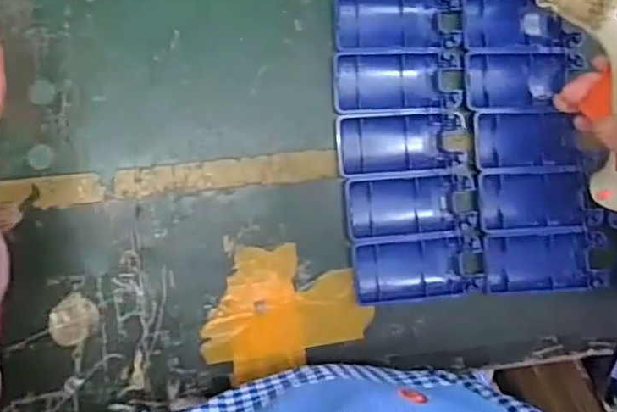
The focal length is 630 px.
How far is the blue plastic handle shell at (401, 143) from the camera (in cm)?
46.5
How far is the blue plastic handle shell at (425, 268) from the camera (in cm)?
45.9
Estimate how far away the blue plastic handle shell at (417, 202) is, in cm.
46.1
